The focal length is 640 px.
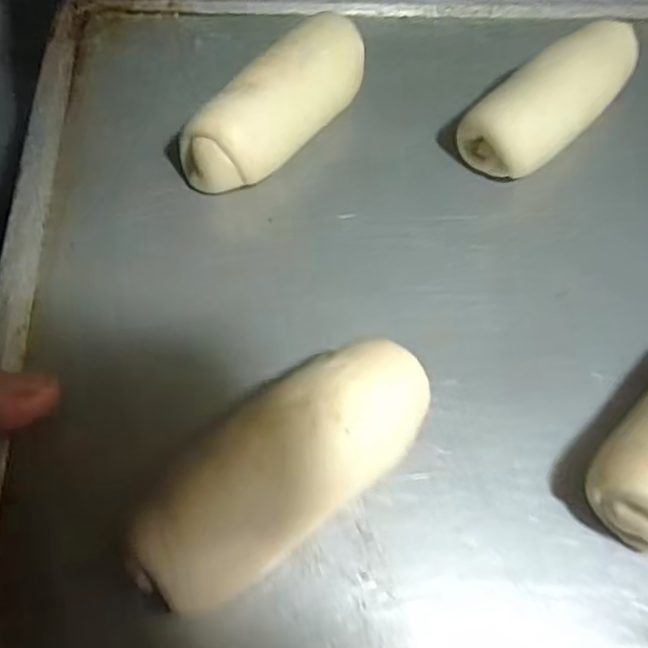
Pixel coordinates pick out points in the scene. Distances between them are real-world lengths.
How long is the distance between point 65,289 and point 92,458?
0.229 feet

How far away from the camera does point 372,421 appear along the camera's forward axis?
17.9 cm

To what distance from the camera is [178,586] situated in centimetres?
15.1

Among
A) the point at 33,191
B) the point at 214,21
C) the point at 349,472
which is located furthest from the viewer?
the point at 214,21

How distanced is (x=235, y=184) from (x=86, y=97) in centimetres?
8.7

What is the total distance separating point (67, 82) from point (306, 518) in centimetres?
22.3

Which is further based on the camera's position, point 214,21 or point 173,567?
point 214,21

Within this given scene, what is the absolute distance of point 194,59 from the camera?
0.980 feet

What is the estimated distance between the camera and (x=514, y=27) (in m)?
0.333

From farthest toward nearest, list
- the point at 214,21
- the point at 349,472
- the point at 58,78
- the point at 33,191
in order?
the point at 214,21 > the point at 58,78 > the point at 33,191 > the point at 349,472

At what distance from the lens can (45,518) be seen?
0.592 feet

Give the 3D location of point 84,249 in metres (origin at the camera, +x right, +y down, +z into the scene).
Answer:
(-0.090, -0.028, 0.239)

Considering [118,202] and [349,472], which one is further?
[118,202]

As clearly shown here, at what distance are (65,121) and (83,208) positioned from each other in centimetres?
4.8

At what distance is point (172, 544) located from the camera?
15.2cm

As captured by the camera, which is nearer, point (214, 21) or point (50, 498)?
point (50, 498)

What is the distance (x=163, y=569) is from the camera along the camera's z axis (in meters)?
0.150

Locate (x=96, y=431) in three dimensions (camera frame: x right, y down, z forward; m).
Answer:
(-0.071, 0.033, 0.195)

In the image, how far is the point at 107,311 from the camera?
0.227 metres

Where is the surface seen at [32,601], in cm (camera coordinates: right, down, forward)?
(-7.9, 7.6, 16.9)

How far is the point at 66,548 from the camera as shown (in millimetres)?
176

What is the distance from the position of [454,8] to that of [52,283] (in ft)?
0.804

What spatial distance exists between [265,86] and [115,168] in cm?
6.9
